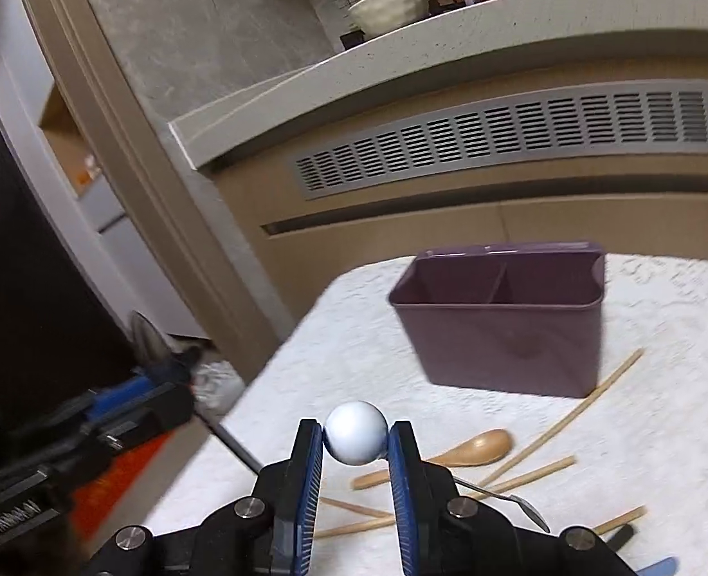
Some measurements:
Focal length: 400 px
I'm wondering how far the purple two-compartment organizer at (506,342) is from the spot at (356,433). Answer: 234 mm
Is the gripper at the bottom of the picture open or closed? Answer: Partly open, with a small gap
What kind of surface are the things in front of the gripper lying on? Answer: A white, textured tabletop or cloth
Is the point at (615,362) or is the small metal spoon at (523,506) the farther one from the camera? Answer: the point at (615,362)
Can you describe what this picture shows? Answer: A robot gripper reaches over a white table with a purple divided container, a wooden spoon, thin wooden sticks and other utensils, while another robot arm is visible on the left.
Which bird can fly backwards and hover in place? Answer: The hummingbird
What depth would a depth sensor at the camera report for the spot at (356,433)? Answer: 110 mm
